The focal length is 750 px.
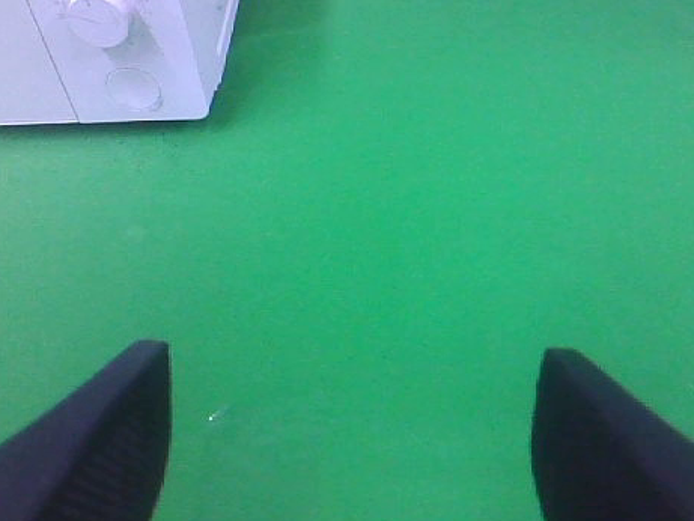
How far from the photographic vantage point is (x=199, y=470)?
38.0 cm

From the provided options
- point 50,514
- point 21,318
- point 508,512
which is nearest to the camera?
point 50,514

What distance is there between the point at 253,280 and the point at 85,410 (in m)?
0.354

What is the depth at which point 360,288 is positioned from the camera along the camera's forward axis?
437 mm

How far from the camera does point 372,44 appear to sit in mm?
579

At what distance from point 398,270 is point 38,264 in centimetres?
21.9

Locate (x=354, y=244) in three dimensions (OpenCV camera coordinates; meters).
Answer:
(0.005, -0.010, 0.457)

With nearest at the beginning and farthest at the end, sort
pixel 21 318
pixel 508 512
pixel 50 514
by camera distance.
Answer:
pixel 50 514 → pixel 508 512 → pixel 21 318

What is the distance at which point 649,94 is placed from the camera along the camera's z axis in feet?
1.716

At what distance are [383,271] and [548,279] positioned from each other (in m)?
0.095

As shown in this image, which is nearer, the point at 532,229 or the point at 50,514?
the point at 50,514

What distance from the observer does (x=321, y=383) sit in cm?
40.2

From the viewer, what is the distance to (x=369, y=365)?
407 millimetres

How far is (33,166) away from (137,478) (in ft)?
1.524

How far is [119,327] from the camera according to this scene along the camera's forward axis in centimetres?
43.2

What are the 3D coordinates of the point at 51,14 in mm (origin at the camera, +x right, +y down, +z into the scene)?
(-179, -150, 453)

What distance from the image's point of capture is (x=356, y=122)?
52.5 centimetres

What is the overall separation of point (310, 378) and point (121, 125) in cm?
25.3

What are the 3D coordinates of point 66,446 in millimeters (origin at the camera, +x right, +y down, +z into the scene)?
(-30, 20, 84)

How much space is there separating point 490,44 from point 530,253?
20.5 cm

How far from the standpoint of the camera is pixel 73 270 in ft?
1.509

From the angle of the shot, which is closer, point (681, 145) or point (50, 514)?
point (50, 514)

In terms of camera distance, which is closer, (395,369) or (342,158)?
(395,369)
